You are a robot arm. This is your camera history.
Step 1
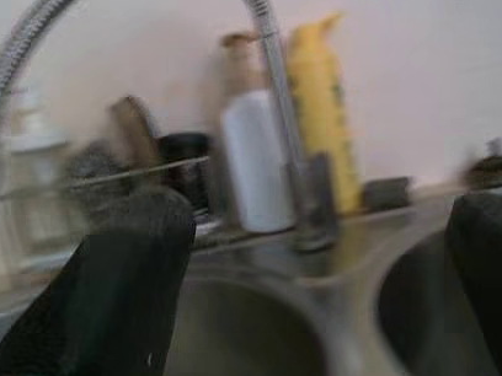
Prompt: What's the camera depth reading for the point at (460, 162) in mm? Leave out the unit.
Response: 517

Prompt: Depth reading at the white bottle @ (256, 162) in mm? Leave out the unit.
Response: 459

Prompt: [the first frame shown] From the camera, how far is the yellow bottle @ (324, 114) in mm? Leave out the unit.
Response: 465

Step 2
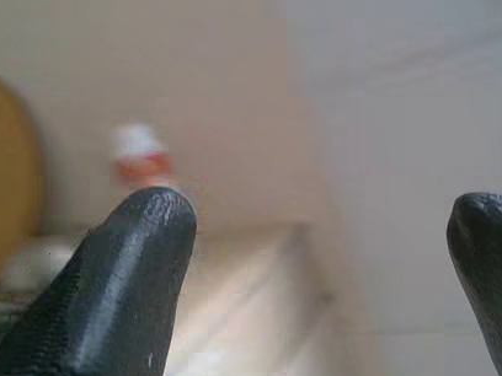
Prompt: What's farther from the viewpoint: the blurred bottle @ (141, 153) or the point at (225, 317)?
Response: blurred bottle @ (141, 153)

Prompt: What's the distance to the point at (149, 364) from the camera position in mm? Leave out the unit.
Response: 77

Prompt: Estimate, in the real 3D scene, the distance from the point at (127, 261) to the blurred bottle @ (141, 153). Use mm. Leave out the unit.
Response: 669

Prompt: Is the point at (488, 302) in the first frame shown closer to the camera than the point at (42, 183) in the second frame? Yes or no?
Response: Yes

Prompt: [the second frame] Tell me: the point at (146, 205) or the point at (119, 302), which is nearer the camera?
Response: point at (119, 302)

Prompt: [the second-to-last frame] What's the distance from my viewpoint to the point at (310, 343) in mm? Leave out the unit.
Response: 296

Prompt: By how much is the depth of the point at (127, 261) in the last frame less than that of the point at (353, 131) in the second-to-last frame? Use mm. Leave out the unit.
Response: 437

